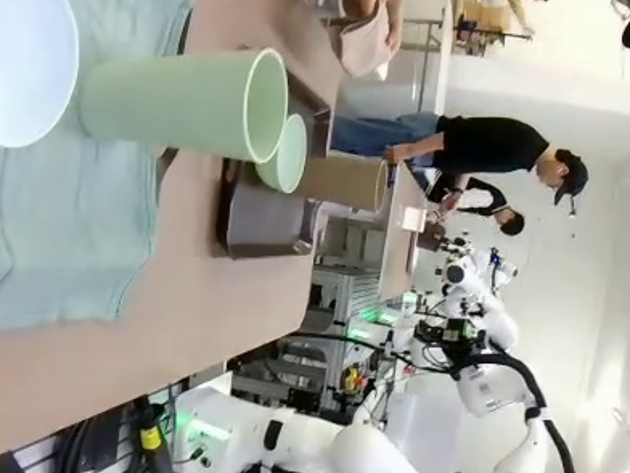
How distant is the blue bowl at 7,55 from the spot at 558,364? ~528 cm
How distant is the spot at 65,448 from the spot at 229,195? ~42 cm
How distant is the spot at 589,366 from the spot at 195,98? ~527 cm
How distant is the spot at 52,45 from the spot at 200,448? ~86 cm
